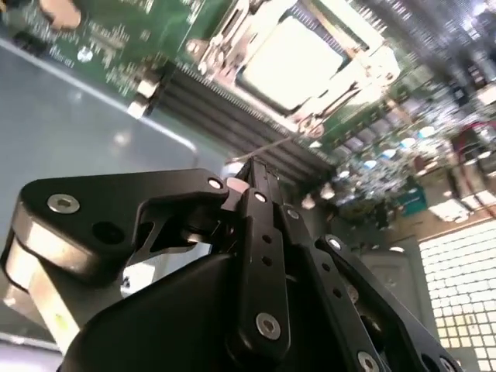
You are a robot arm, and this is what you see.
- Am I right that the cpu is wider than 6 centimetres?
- no
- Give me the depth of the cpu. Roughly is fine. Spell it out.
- sixteen centimetres
